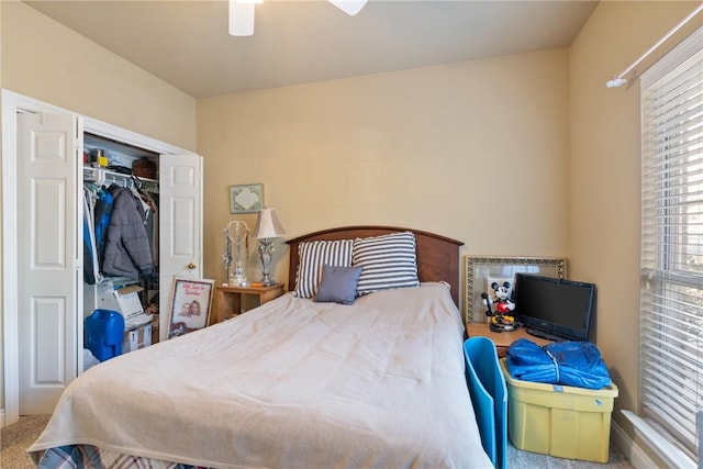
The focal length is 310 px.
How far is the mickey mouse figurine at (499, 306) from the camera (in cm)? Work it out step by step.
Opposite edges: (494, 281), (504, 331)
Real span ≈ 37.5 cm
Apparent span = sqrt((504 - 494)^2 + (331 - 281)^2) = 51 px
Distance from the camera = focal length * real span / apparent span = 310 * 37.5 / 51 = 227.9 cm
